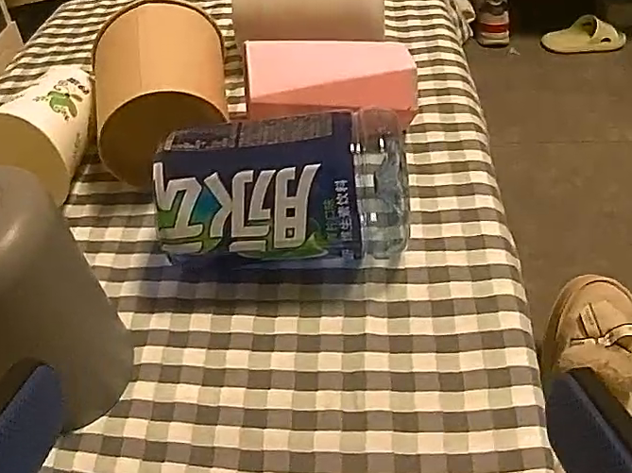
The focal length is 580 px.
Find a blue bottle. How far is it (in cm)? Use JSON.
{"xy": [298, 189], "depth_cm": 24.0}
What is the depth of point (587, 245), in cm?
92.1
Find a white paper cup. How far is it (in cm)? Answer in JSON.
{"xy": [42, 133], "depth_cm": 29.1}
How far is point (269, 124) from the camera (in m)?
0.259
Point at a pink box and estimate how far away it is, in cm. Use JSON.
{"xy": [294, 77], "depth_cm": 30.6}
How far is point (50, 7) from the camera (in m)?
1.452
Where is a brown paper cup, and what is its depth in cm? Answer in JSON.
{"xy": [157, 57], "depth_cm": 29.7}
